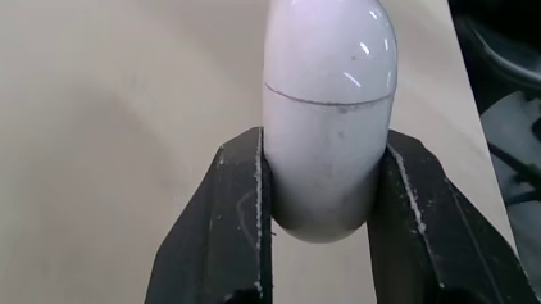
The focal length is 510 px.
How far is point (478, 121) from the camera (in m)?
0.335
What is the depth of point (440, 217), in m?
0.067
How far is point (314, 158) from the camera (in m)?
0.073
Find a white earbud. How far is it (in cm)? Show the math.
Position in the image: (330, 57)
Endpoints: (263, 100), (392, 100)
Span in the image = 392 - 263 = 129 px
Real span ≈ 1.9 cm
Depth = focal length · real span / span in the image = 510 · 1.9 / 129 = 7.5 cm
